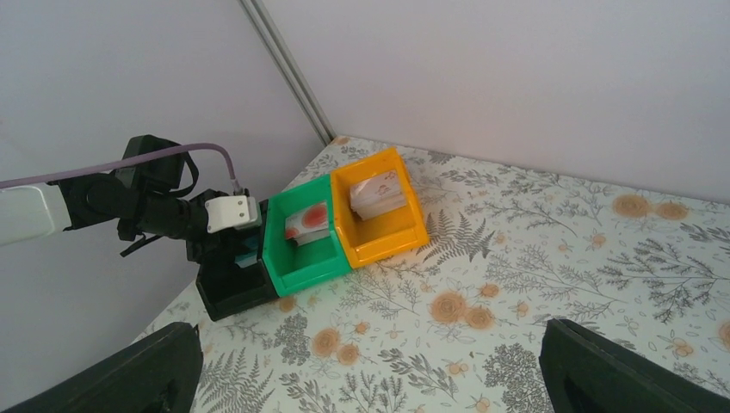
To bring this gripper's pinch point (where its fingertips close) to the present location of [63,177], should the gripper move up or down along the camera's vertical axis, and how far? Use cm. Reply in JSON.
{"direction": "up", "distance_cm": 6.8}

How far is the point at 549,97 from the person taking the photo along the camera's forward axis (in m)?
0.466

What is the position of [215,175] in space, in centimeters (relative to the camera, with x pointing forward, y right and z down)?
(74.2, -30.4, -7.0)

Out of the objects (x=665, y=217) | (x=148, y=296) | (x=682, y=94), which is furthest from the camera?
(x=148, y=296)

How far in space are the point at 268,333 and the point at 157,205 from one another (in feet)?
0.791

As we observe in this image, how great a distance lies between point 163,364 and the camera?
0.080 m

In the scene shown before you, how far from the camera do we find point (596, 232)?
0.458 meters

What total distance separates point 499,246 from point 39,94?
27.01 inches

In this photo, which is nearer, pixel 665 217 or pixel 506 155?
pixel 665 217

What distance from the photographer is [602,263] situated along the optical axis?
16.91 inches

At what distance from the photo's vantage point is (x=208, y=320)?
24.44 inches

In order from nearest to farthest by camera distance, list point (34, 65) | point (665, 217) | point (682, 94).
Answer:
point (682, 94)
point (665, 217)
point (34, 65)

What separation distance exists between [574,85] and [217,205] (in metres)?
0.503

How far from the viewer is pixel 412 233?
0.520m

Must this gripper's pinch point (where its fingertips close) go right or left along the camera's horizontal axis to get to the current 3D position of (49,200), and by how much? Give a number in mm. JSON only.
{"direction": "left", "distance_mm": 317}

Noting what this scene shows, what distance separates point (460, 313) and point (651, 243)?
23.3 cm

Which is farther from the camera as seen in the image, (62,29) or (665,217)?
(62,29)

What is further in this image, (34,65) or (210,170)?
(210,170)

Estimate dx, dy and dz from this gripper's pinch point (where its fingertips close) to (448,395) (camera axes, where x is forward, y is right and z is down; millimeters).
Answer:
(303, 86, 167)

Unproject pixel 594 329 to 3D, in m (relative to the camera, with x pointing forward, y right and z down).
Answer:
(0.386, 0.240, 0.126)

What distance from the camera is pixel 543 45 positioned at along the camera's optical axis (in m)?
0.421

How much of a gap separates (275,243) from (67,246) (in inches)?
13.45

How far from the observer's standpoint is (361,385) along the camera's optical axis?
1.457ft

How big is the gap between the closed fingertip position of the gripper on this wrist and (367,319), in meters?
0.423

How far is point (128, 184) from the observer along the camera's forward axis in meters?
0.445

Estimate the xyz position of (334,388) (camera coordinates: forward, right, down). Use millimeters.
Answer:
(455, -40, 221)

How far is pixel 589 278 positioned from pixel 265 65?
0.680 meters
